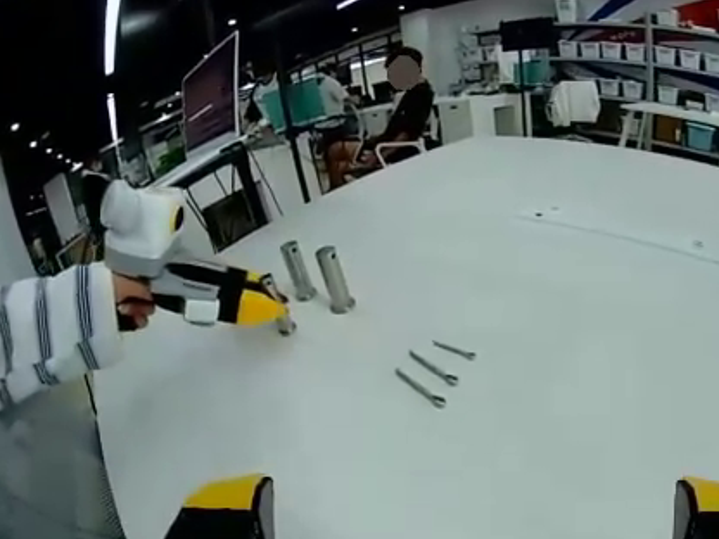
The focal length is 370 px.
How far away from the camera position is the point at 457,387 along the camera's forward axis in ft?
0.774

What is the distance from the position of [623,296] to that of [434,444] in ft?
0.720

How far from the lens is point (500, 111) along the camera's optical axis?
358.1 centimetres

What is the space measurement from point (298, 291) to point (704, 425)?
39.1 cm

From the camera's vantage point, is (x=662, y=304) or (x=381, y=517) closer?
(x=381, y=517)

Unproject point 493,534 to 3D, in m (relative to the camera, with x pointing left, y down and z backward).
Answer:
(-0.060, 0.133, -0.139)

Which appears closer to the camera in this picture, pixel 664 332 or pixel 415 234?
pixel 664 332

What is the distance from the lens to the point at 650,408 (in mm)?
164

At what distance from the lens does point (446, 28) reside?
5225 mm

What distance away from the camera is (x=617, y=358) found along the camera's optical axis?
0.209 meters

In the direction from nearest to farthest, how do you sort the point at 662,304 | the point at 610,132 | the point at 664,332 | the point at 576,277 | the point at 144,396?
the point at 664,332
the point at 662,304
the point at 576,277
the point at 144,396
the point at 610,132

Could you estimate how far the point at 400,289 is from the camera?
0.371 m

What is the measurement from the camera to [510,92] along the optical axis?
3.764m

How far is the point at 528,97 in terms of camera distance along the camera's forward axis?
11.680 feet

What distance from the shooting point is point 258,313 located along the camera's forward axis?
32.0cm

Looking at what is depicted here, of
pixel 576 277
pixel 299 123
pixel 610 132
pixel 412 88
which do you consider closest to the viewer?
pixel 576 277

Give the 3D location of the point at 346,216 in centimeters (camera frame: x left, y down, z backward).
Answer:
(2.4, -9.0, -62.5)

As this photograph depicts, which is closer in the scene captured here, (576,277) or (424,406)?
(424,406)

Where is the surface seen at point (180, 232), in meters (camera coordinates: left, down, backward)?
(0.168, -0.039, -0.311)

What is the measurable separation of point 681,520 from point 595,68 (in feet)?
19.307

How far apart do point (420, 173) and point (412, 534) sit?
716 mm

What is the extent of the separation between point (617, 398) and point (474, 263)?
0.725ft

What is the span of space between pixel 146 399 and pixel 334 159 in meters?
2.188
